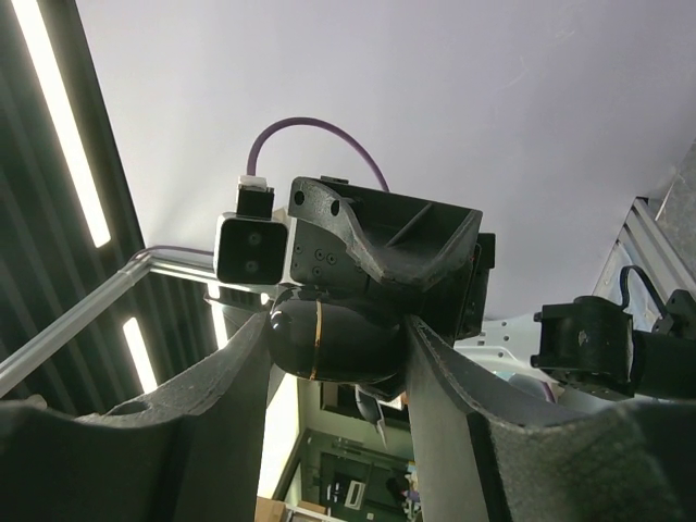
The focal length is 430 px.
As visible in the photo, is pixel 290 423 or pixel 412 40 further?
pixel 290 423

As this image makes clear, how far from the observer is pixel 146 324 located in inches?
108.90

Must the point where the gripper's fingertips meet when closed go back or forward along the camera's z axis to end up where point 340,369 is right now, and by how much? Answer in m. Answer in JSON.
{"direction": "back", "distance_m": 0.021}

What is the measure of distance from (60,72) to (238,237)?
218.3 cm

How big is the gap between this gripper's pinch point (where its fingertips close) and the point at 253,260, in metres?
0.13

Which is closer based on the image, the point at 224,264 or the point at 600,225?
the point at 224,264

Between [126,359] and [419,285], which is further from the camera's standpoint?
[126,359]

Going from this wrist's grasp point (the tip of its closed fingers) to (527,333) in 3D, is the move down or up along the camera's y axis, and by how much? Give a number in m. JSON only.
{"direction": "down", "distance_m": 0.053}

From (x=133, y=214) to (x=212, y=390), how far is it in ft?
8.91

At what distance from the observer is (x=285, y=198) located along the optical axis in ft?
2.62

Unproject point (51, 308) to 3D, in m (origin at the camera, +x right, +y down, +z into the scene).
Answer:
(-1.430, 0.225, 2.045)

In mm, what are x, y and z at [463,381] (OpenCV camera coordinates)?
(24, 24, 86)

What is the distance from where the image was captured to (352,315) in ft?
0.43

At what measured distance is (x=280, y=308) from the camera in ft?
0.44

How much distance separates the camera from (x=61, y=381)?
86.00 inches

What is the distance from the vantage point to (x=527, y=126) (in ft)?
2.03

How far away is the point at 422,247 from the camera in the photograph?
174 millimetres

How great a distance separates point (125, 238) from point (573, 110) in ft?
8.06

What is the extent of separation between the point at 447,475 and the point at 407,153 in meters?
0.65

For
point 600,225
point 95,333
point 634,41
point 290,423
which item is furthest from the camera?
point 290,423

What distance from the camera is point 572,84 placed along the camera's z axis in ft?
1.88

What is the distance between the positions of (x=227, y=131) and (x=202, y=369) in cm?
72.6

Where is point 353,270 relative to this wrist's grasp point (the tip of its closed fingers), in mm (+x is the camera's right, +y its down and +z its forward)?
(6, -16, 80)

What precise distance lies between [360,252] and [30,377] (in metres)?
2.44

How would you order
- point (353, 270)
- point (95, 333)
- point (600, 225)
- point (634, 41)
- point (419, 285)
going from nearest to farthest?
point (419, 285) → point (353, 270) → point (634, 41) → point (600, 225) → point (95, 333)

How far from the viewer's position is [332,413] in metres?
4.11

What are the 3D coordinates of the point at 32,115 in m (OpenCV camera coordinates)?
(-1.342, -0.625, 1.799)
